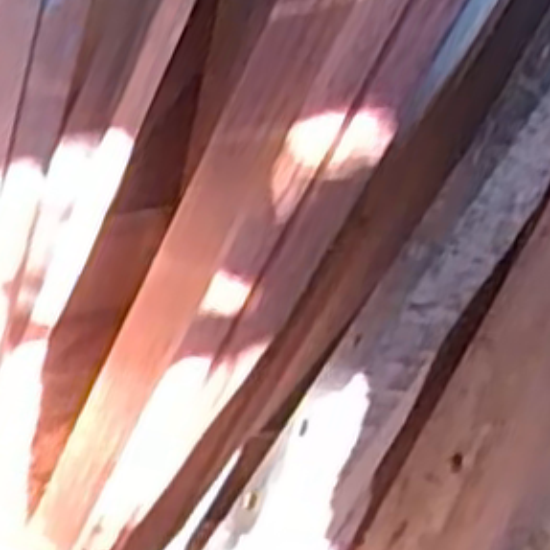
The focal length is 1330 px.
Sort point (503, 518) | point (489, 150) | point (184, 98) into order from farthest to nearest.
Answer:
point (184, 98), point (503, 518), point (489, 150)

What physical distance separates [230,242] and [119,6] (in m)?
0.423

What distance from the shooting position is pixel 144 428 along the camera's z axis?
3.663ft

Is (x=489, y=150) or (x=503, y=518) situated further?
(x=503, y=518)

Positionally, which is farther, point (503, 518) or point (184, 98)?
point (184, 98)

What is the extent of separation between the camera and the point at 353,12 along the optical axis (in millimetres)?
883

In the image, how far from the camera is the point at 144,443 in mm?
1121

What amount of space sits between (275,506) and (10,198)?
1.208ft

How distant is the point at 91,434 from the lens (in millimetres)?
1191

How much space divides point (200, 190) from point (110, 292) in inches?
20.94

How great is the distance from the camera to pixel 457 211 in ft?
2.848

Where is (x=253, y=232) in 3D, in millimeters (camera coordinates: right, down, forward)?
(-15, -31, 972)

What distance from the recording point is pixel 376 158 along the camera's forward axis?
929mm

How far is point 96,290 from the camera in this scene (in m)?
1.548

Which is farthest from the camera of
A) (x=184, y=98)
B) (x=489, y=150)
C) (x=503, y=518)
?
(x=184, y=98)

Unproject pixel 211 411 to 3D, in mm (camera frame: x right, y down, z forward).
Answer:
(-52, 113, 1106)

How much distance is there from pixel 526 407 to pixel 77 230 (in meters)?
0.484

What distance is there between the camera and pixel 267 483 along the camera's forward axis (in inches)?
37.80

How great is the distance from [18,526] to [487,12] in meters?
0.765

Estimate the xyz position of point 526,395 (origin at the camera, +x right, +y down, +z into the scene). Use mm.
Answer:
(171, 82, 902)

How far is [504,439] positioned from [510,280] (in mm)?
117

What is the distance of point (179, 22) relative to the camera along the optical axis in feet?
3.500
